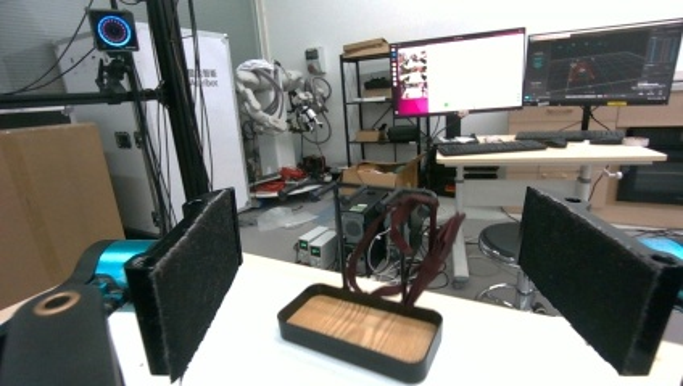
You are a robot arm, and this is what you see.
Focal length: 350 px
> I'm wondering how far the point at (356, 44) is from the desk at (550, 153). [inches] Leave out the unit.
77.1
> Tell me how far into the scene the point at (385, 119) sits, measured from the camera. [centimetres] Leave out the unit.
337.9
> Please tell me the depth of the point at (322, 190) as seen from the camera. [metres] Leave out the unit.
3.237
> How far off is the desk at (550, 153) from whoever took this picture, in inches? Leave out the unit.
54.4
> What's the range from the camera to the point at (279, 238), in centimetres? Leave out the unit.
241.2
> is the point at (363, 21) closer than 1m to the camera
no
